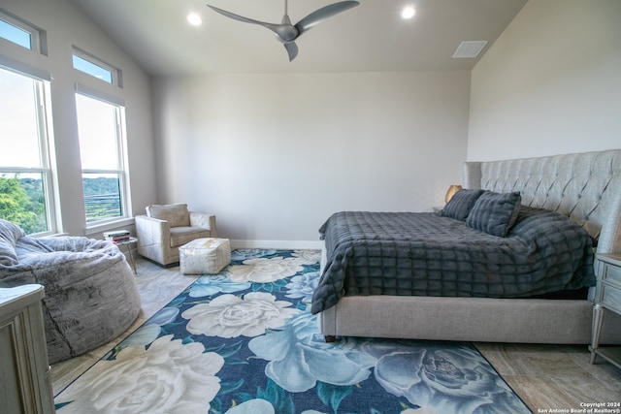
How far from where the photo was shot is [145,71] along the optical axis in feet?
14.6

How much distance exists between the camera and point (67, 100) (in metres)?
3.19

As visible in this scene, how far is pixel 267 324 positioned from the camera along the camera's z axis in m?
2.34

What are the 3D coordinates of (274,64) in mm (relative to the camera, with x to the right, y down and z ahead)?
(-560, -2196, 4199)

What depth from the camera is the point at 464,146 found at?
14.3ft

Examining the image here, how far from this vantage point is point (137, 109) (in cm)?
434

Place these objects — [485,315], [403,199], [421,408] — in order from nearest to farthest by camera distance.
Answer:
[421,408]
[485,315]
[403,199]

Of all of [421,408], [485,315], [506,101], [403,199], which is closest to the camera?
[421,408]

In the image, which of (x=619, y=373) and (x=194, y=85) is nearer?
(x=619, y=373)

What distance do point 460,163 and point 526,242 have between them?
106 inches

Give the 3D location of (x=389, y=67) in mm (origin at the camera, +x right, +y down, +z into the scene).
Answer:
(1221, -2157, 4211)

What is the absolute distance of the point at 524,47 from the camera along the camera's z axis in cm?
304

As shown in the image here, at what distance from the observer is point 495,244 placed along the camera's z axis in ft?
6.62

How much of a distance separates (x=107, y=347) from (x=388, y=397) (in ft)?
6.57

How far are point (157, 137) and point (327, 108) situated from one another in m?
2.95

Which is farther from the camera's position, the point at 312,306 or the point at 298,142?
the point at 298,142

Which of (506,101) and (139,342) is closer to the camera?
(139,342)

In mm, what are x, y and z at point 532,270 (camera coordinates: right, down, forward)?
(1559, 443, 1918)

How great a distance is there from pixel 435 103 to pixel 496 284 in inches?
131

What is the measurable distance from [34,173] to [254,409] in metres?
3.36

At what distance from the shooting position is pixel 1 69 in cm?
262

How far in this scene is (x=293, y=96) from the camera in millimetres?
4461

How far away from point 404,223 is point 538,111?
181cm
